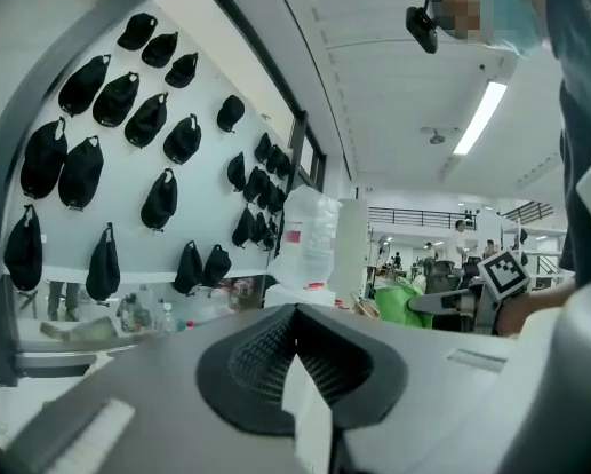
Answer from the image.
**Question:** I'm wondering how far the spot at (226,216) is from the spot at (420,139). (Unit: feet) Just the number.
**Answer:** 9.5

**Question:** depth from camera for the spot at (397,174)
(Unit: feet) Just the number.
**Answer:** 10.8

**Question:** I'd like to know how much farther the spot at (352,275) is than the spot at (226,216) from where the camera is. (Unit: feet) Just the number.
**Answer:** 3.7

